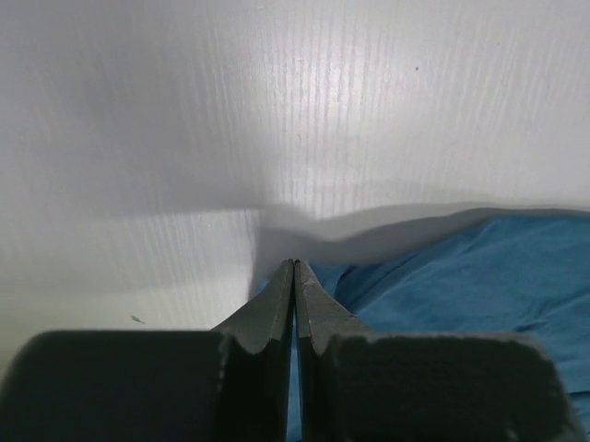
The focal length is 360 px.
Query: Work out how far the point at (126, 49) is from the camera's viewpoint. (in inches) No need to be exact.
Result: 5 in from the camera.
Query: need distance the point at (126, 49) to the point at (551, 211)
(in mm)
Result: Looks like 236 mm.
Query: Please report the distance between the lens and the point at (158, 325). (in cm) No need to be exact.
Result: Its depth is about 19 cm.
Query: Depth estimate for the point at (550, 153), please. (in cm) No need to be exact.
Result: Its depth is about 19 cm.
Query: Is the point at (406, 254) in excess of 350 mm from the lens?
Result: No.
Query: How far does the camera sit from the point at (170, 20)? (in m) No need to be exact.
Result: Roughly 0.13 m.
